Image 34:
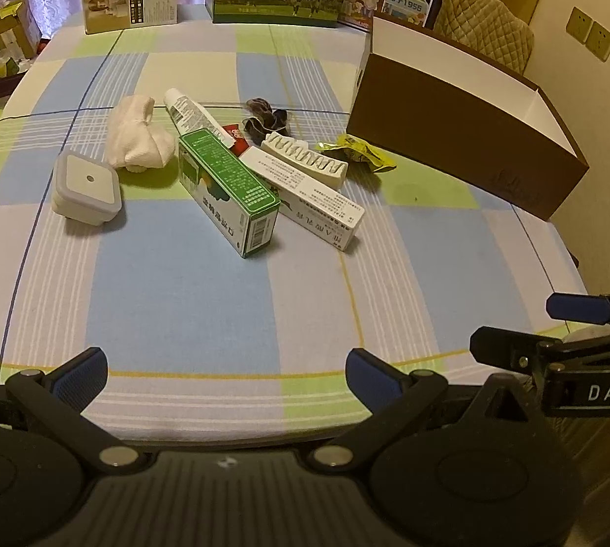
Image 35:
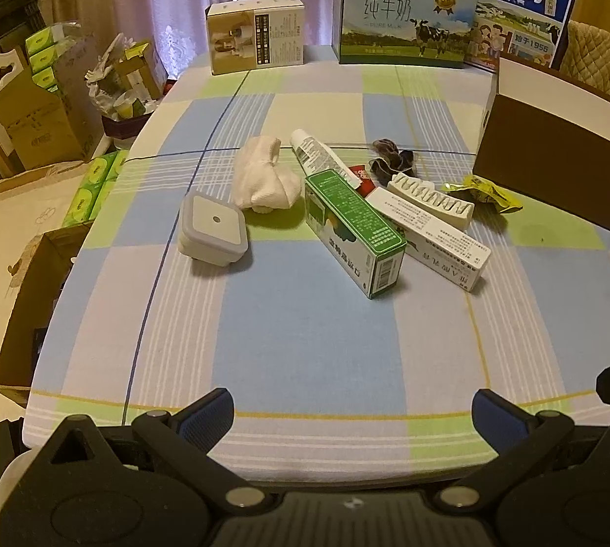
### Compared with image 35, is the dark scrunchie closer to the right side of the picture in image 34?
no

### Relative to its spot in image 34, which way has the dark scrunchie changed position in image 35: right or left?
right

